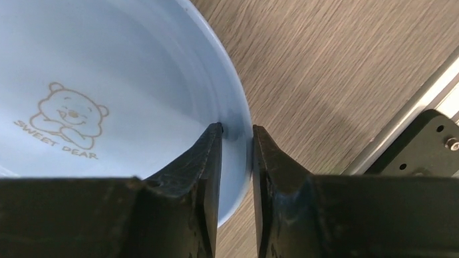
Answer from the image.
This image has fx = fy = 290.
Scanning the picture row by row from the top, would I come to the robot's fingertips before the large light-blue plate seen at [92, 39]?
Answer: No
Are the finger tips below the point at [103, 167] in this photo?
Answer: No
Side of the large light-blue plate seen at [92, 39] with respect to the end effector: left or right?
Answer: Left
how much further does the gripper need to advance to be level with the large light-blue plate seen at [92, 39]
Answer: Approx. 22 mm
